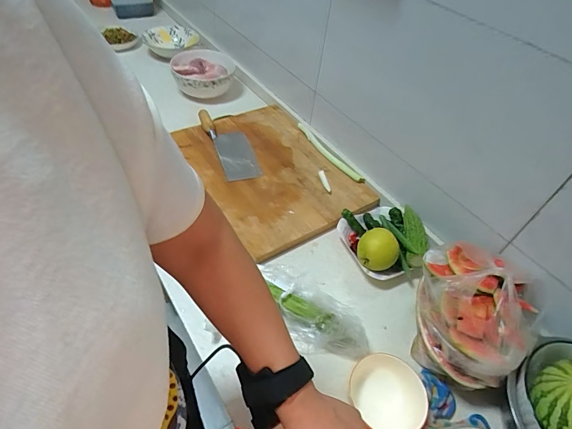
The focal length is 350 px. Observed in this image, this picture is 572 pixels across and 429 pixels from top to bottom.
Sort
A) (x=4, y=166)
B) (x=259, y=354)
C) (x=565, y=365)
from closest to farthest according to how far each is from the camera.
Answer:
1. (x=4, y=166)
2. (x=259, y=354)
3. (x=565, y=365)

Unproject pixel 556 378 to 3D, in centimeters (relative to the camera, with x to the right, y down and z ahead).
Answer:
(39.3, 23.8, 51.5)

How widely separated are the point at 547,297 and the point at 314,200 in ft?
1.600

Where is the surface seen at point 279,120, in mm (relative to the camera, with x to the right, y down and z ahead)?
(-20, -279, 1059)

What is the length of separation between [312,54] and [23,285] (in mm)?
916

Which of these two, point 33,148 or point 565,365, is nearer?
point 33,148

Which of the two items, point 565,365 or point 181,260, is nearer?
point 181,260

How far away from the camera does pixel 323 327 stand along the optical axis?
628 millimetres

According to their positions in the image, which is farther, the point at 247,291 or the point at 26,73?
the point at 247,291

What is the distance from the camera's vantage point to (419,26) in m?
0.743

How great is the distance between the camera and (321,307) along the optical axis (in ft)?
2.067

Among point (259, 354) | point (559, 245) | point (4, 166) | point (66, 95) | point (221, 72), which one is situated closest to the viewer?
point (4, 166)

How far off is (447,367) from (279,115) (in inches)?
31.14

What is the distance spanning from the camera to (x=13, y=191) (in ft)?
0.532

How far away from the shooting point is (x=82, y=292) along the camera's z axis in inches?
7.16

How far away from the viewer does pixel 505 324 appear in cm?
53.0

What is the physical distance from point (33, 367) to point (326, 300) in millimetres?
505

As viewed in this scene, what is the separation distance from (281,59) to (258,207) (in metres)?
0.491

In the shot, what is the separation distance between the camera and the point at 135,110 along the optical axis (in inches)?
8.85

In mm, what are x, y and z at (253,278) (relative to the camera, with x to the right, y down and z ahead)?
(-34, 67, 373)

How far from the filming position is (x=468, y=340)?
0.540 m

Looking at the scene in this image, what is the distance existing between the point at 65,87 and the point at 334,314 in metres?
0.528

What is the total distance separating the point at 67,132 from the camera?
0.183 meters
